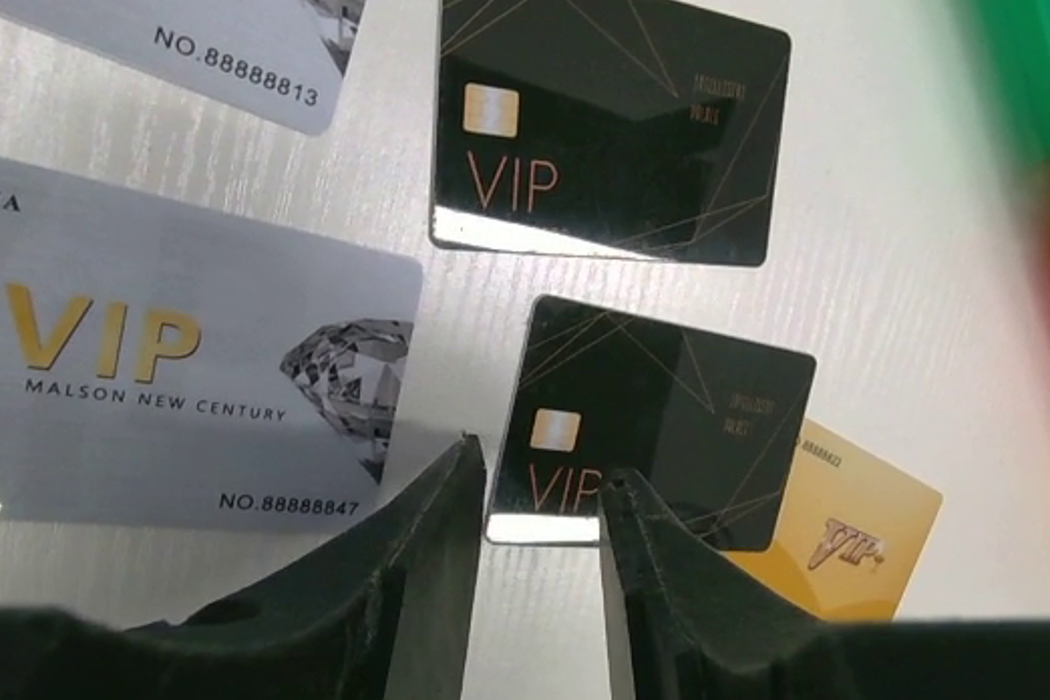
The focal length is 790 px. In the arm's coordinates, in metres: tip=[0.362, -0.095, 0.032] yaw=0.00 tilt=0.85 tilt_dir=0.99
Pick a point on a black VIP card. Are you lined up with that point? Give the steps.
Black VIP card: at (698, 409)
Spot straight below the gripper: (497, 464)
Offset right in the picture ≈ 0.053 m
Offset up in the picture ≈ 0.005 m
Picture right, in the arm's axes = (cos(yaw), sin(yaw)) = (cos(0.00), sin(0.00)) = (1.000, 0.000)
Picture up, in the arm's axes = (-sin(yaw), cos(yaw)) = (0.000, 1.000)
Move = offset right × picture right + offset up × picture up = 0.053 × (1.000, 0.000) + 0.005 × (0.000, 1.000) = (0.053, 0.005) m
Goal = tip + move = (0.362, -0.095) + (0.053, 0.005) = (0.415, -0.090) m
Length of the move = √(0.053² + 0.005²) = 0.053 m
Lined up (within 0.02 m)? 0.053 ≥ 0.02, so no
